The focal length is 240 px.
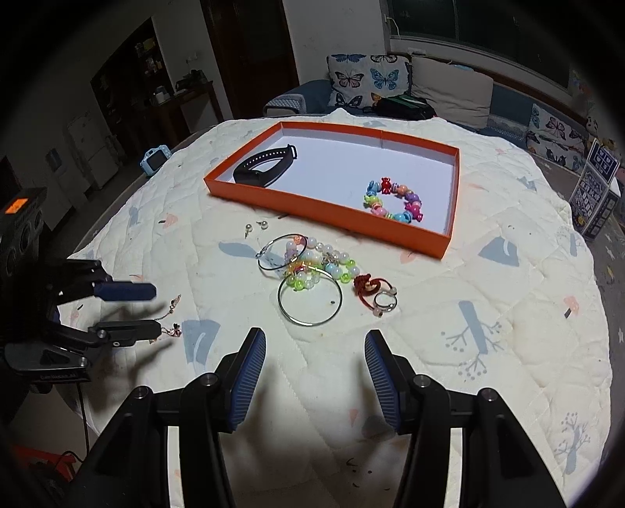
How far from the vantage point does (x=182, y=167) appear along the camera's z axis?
403mm

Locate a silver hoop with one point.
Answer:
(311,300)

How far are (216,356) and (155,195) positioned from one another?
348 mm

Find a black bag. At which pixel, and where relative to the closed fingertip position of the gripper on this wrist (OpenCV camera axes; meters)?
(406, 105), offset (0.548, -1.011, 0.967)

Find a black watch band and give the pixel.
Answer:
(266, 165)

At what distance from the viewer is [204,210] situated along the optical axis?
28.6cm

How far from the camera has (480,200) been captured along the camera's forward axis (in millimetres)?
227

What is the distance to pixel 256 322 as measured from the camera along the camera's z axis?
0.18 m

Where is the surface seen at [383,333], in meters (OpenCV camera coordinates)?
(0.049, 0.044, 0.161)

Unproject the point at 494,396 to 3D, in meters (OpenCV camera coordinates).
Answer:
(0.065, 0.045, 0.059)

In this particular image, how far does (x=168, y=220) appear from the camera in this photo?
28.9 cm

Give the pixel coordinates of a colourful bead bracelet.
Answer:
[395, 201]

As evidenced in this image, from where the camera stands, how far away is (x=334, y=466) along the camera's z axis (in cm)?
11.0

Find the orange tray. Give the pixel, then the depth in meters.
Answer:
(324, 203), 0.213 meters

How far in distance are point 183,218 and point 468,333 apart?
0.34m

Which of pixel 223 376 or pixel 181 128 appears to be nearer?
pixel 223 376

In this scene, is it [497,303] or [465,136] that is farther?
[465,136]

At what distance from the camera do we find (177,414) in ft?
0.21

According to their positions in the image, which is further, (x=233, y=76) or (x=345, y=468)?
(x=233, y=76)

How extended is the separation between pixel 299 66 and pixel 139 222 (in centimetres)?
211.8

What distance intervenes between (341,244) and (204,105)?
9.704 feet

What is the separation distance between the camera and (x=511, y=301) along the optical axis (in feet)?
0.49
